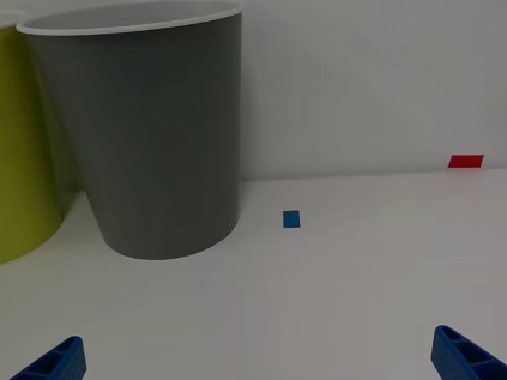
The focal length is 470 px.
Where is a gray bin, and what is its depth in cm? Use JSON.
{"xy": [154, 131], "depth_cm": 40.5}
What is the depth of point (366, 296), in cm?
41.9
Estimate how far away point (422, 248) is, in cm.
47.7
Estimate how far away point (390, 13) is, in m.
0.531
